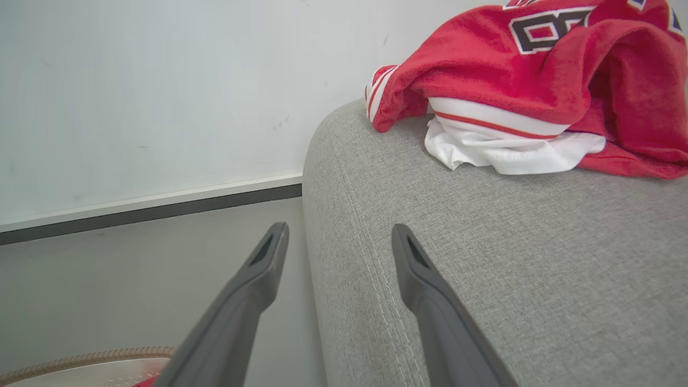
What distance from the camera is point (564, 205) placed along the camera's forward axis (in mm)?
148

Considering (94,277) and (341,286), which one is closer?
(341,286)

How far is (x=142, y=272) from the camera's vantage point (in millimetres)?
537

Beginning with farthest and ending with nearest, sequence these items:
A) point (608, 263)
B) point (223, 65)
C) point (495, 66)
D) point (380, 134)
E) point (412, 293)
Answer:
point (223, 65), point (380, 134), point (495, 66), point (608, 263), point (412, 293)

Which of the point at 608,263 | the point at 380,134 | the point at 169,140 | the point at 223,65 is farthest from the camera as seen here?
the point at 169,140

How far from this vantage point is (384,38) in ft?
1.581

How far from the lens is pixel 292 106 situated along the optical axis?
53.2cm

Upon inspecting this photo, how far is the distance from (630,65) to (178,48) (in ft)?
1.831

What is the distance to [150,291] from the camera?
507mm

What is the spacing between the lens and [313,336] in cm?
44.7

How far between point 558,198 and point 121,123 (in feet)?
2.165

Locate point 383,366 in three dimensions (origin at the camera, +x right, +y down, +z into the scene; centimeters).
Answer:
(2.0, 7.8, 13.4)

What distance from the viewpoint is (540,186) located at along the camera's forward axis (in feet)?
0.525

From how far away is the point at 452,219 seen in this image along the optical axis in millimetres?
160

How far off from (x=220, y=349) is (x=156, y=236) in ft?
2.253

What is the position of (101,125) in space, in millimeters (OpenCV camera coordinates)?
(-457, -169, 474)

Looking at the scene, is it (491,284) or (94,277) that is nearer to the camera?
(491,284)

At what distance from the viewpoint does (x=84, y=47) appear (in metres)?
0.391

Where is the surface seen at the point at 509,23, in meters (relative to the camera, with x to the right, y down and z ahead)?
(0.112, -0.130, 0.171)

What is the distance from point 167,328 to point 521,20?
2.014 feet

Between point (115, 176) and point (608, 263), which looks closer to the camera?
point (608, 263)

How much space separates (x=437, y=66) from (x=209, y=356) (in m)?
0.211

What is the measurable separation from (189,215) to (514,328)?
2.338ft
